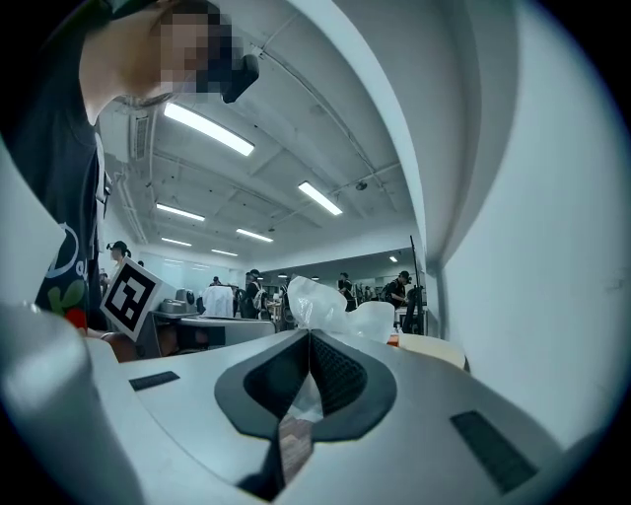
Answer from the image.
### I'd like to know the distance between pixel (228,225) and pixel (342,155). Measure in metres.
4.82

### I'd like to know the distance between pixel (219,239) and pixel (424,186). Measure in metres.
6.84

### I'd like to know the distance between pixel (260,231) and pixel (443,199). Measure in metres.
5.78

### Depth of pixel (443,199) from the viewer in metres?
0.52

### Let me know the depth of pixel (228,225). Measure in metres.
5.16

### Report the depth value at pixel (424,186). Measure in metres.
0.47

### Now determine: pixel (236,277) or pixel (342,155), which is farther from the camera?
pixel (236,277)

